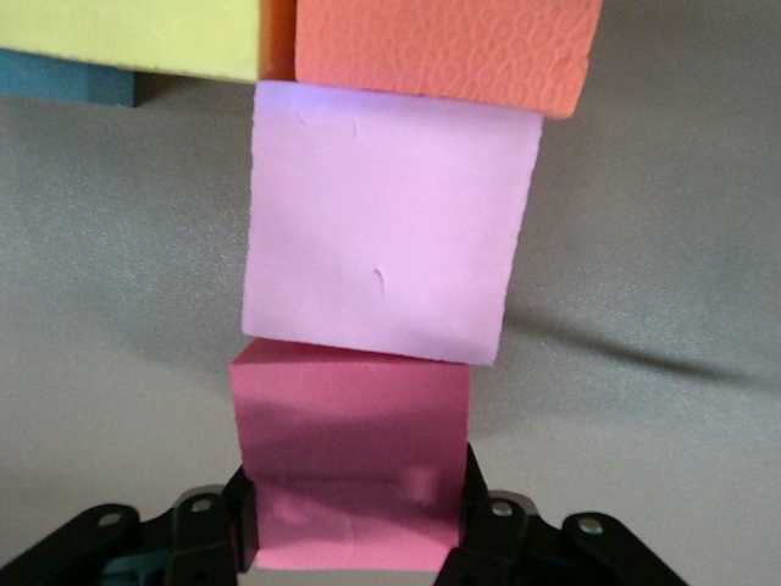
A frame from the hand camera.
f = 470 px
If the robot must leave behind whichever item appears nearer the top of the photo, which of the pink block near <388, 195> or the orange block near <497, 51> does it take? the pink block
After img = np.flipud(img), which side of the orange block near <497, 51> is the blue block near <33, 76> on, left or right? left
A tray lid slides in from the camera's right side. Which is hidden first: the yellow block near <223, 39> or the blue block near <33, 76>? the yellow block
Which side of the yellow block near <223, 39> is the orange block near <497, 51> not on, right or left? left
